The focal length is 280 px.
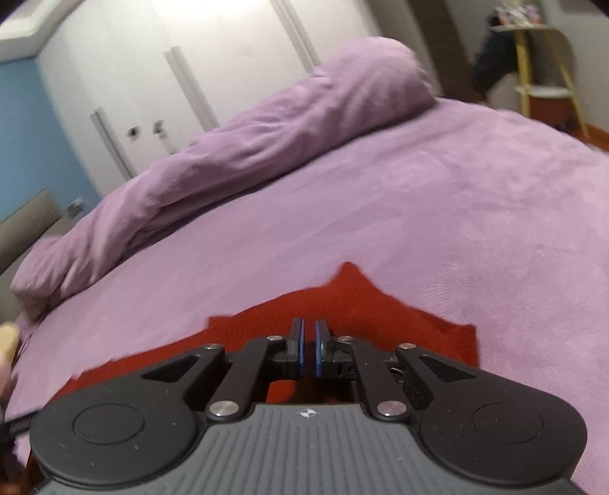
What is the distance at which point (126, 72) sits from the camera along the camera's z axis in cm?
137.9

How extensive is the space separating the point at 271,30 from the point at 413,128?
5.140ft

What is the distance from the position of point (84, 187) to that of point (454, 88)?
12.360 feet

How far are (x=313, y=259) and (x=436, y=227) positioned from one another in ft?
0.367

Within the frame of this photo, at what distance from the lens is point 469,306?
0.143m

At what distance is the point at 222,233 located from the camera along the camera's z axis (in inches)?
16.97

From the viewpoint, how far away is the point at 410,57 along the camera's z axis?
0.458 m

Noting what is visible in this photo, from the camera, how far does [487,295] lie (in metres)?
0.141

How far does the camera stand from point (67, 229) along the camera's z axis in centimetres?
133.6

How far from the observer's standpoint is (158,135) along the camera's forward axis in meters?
1.687

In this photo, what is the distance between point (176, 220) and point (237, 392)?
65.8cm

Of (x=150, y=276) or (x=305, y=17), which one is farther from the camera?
(x=305, y=17)

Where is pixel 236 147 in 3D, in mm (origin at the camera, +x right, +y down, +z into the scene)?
(-146, -225, 532)

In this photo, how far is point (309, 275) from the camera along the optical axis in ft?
0.792

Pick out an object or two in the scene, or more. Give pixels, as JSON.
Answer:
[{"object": "yellow-framed shelf", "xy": [540, 72]}]

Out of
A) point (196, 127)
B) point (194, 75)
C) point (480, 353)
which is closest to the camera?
point (480, 353)

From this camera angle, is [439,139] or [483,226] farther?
[439,139]

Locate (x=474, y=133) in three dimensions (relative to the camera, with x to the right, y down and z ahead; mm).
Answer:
(229, -172, 314)
